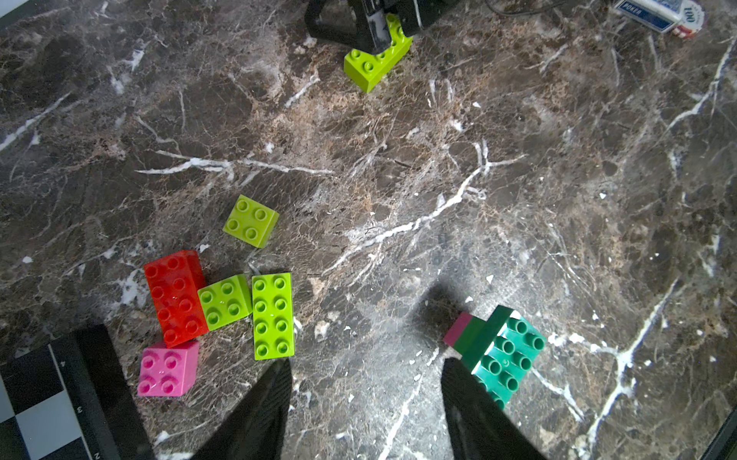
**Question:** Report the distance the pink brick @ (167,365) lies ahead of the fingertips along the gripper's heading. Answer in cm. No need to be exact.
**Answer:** 6 cm

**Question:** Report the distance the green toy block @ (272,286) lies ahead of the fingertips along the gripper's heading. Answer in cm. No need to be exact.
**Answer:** 11 cm

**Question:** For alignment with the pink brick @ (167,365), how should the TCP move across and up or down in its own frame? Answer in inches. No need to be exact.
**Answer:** 6 in left / 3 in down

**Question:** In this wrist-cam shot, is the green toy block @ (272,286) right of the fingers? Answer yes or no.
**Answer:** no

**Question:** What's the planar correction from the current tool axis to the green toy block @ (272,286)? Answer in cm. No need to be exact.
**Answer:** 8 cm left / 5 cm down

